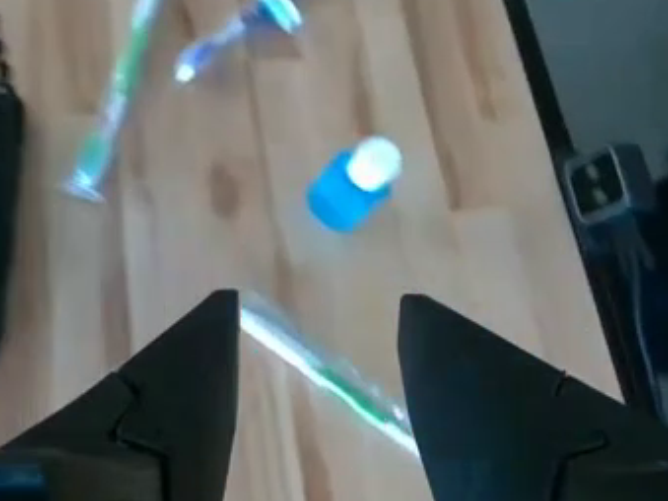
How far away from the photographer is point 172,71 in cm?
41.2

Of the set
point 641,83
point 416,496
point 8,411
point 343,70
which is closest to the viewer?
point 8,411

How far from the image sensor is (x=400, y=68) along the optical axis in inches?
18.67

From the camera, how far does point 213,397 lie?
76 millimetres

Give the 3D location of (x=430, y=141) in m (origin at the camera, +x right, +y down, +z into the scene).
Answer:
(0.067, -0.078, 0.462)

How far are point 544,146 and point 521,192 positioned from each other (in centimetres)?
4.7

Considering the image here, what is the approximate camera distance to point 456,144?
0.469 meters

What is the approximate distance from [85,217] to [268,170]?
12.0cm

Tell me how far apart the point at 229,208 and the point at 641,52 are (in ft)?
6.079

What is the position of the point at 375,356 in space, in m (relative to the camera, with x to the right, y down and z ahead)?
(0.024, 0.064, 0.399)

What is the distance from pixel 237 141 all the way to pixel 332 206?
7.9 centimetres

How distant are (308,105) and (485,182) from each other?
0.138 metres

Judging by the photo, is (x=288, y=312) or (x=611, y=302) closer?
(x=288, y=312)

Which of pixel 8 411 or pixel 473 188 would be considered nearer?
pixel 8 411

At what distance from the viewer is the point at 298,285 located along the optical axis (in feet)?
1.301

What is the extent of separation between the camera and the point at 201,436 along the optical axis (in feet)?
0.234

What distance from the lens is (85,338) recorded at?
0.345m

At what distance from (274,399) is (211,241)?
0.101 m

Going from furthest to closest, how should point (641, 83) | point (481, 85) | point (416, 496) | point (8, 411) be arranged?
point (641, 83), point (481, 85), point (416, 496), point (8, 411)

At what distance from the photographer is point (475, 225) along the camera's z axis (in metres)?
0.453

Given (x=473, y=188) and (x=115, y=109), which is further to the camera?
(x=473, y=188)

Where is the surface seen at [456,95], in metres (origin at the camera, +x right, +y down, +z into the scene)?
(0.089, -0.115, 0.483)

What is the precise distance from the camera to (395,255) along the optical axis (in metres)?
0.425
